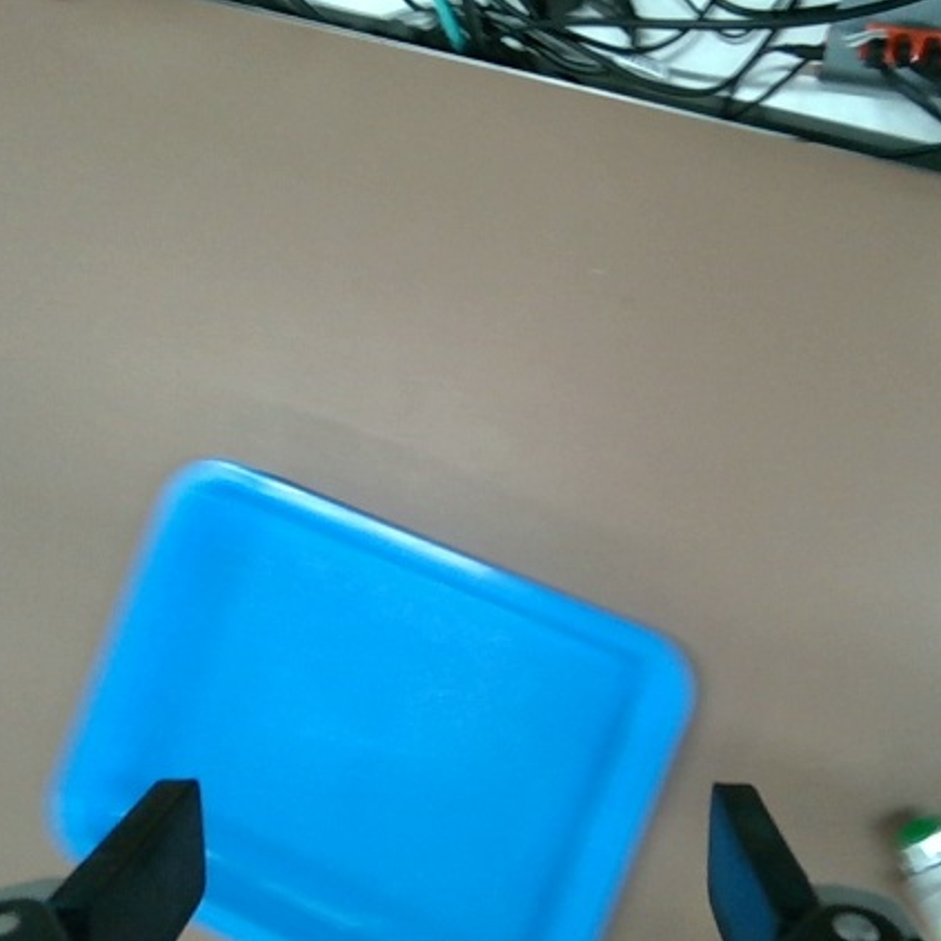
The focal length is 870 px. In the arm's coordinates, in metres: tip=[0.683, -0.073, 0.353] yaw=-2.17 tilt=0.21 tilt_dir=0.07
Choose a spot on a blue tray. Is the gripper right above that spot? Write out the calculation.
Blue tray: at (426, 741)
Going straight down, the gripper lands at: (573, 655)
Error right in the picture ≈ -0.090 m
Error up in the picture ≈ -0.052 m
Picture right, in the arm's axes = (cos(yaw), sin(yaw)) = (cos(-2.17), sin(-2.17)) = (-0.564, -0.826)
Picture up, in the arm's axes = (-sin(yaw), cos(yaw)) = (0.826, -0.564)
Move = error right × picture right + error up × picture up = -0.090 × (-0.564, -0.826) + (-0.052) × (0.826, -0.564) = (0.008, 0.104) m
Goal = tip + move = (0.683, -0.073) + (0.008, 0.104) = (0.691, 0.031) m
Length of the move = √(0.008² + 0.104²) = 0.104 m
Lined up (within 0.02 m)? 0.104 ≥ 0.02, so no
